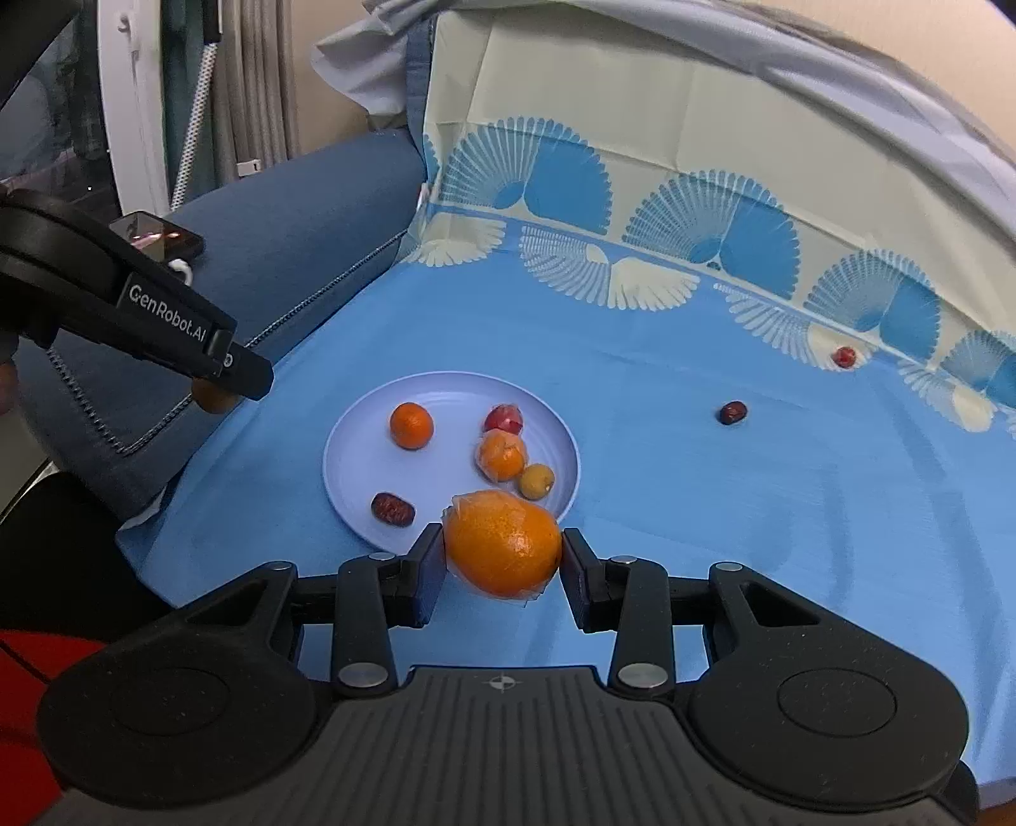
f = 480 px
If the robot picked up the plate at <365, 462> and carried it to the orange at <502, 543>, would that object end up farther from the camera or closer to it than where it started?
(A) farther
(B) closer
Answer: B
What camera-frame translation would place the plate at <365, 462> exactly where the red fruit at <506, 417> is (left/right, up/down, forward/back)?
(A) left 11.3cm; down 3.7cm; forward 2.6cm
(B) right 11.3cm; up 3.7cm; forward 2.6cm
(C) left 11.3cm; up 3.7cm; forward 2.6cm
(D) right 11.3cm; down 3.7cm; forward 2.6cm
Answer: B
is a 2.1cm opening between the fingers too small for the orange at <502, 543>?
(A) No
(B) Yes
Answer: B
To head to the orange at <502, 543>, should the red fruit at <506, 417> move down or up in the image?
(A) up
(B) down
Answer: B
